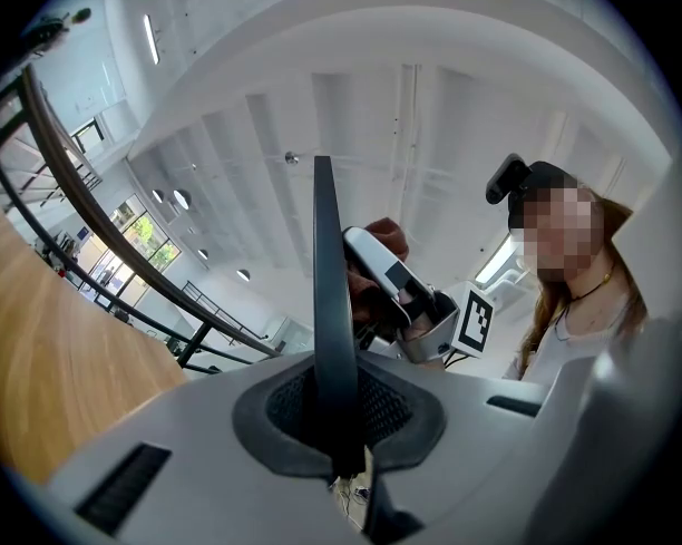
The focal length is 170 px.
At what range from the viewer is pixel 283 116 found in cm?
219.9

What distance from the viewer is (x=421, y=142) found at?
5.583ft

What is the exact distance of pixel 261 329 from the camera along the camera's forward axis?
621.1 cm

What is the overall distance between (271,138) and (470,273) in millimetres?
4730

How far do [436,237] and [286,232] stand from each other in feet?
12.49

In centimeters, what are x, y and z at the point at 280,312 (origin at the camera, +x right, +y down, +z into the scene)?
(-263.0, 176.4, 698.2)

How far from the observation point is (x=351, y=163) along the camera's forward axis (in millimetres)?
2393

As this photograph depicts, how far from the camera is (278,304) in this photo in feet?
23.33

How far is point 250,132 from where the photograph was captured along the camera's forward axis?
8.356 feet

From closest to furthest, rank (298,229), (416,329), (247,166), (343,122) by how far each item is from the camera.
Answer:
(416,329) → (343,122) → (247,166) → (298,229)

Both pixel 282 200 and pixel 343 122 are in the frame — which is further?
pixel 282 200

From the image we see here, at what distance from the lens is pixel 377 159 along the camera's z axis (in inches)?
85.82

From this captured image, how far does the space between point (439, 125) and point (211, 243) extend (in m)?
8.65

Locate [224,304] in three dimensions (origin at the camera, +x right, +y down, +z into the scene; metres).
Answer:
(-4.865, 1.390, 6.145)

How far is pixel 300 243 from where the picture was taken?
4.87m

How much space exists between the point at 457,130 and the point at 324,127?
6.064ft

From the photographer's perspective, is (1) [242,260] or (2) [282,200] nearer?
(2) [282,200]

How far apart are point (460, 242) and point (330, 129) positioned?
9.065 feet

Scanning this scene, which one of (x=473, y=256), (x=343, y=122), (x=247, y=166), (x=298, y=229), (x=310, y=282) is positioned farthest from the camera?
(x=310, y=282)

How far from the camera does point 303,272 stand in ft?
19.60

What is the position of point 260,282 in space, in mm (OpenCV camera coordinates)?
(-3487, 449, 6839)

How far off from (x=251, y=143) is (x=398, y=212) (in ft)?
10.97

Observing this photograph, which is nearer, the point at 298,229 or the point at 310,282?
the point at 298,229
